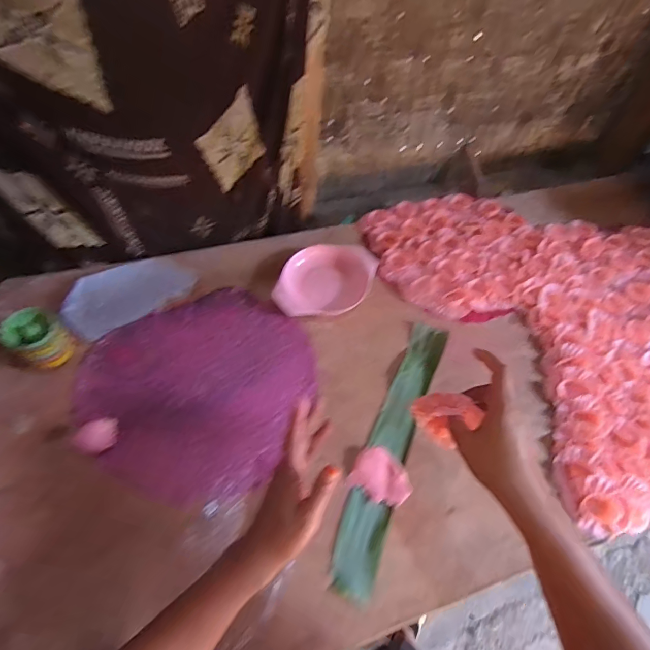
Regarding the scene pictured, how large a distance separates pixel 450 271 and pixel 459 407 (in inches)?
14.54

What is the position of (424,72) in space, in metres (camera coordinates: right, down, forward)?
(0.195, -0.491, 0.795)

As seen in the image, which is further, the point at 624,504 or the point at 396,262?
the point at 396,262

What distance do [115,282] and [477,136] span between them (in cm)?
86.0

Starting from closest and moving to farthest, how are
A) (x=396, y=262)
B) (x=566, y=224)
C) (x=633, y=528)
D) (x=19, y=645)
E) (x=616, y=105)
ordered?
(x=19, y=645), (x=633, y=528), (x=396, y=262), (x=566, y=224), (x=616, y=105)

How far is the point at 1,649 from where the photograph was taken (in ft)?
1.325

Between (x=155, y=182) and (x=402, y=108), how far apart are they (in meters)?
0.528

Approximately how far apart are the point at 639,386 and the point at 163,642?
72.9cm

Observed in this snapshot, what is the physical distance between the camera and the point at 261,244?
783 mm

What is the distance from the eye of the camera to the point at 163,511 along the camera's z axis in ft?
1.620

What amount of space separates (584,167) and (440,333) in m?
0.811

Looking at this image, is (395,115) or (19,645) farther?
(395,115)

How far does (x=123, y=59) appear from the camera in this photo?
49.7 centimetres

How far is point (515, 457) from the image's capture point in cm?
35.2

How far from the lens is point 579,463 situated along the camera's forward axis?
545 millimetres

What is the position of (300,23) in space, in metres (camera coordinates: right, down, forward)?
(-0.030, -0.381, 0.523)

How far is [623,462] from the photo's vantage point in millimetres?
543

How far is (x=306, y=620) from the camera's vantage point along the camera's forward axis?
0.440 m

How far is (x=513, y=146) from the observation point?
102.4 centimetres

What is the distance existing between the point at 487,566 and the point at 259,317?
1.594 ft

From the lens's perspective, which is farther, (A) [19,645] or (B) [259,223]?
(B) [259,223]

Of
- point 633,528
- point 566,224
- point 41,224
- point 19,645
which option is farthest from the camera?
point 566,224

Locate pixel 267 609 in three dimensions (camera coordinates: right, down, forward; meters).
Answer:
(-0.066, 0.333, 0.442)
